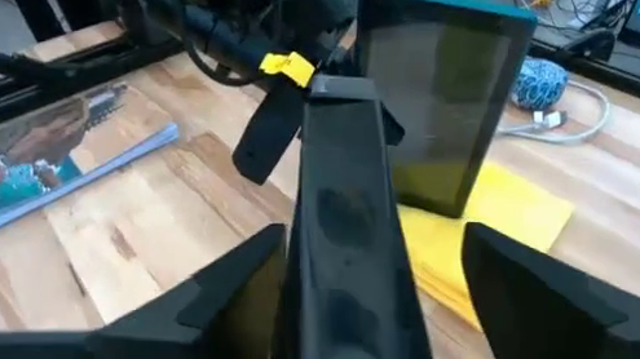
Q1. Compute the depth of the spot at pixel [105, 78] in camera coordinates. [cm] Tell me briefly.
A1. I'd estimate 56.0 cm.

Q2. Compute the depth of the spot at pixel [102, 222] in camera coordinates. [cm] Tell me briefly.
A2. I'd estimate 39.3 cm.

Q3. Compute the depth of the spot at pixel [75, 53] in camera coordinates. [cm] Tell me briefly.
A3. I'd estimate 58.7 cm.

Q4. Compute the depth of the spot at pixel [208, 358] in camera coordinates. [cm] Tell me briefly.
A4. I'd estimate 5.7 cm.

